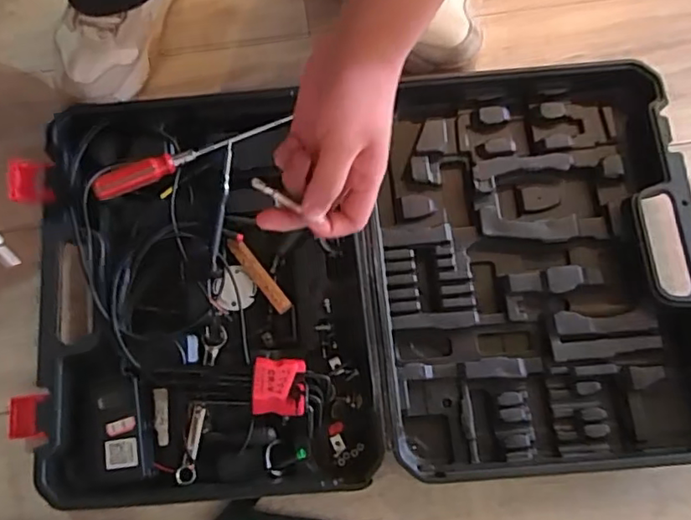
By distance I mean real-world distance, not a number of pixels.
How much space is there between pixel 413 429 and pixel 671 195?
0.373 meters

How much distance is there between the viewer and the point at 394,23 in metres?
0.368

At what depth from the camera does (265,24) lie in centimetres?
71.8

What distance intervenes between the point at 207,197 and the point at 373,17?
0.307 m

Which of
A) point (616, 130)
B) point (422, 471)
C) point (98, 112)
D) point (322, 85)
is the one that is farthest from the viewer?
point (616, 130)

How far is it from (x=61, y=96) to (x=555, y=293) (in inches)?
22.95

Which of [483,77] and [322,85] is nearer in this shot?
[322,85]

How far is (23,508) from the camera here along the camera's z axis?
565 millimetres

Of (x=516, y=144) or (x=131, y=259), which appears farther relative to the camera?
(x=516, y=144)

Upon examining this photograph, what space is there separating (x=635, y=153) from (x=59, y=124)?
649 mm

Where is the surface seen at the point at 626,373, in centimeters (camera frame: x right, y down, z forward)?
(28.2, 11.5, 61.4)

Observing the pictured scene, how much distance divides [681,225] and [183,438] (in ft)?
1.838

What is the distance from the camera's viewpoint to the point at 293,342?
0.603 metres

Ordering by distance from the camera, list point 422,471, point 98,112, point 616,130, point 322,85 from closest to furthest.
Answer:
point 322,85 → point 422,471 → point 98,112 → point 616,130

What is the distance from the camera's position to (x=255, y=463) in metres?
0.552

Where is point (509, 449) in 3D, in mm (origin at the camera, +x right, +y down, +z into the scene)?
(159, 185, 585)

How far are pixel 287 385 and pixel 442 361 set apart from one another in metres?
0.164

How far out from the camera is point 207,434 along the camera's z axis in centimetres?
56.9

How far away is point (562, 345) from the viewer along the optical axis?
1.985 ft

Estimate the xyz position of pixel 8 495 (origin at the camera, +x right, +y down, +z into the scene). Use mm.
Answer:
(-338, 236, 566)

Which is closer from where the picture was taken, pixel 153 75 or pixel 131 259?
pixel 131 259

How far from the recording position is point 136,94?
2.218ft

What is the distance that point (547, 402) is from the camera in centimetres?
61.0
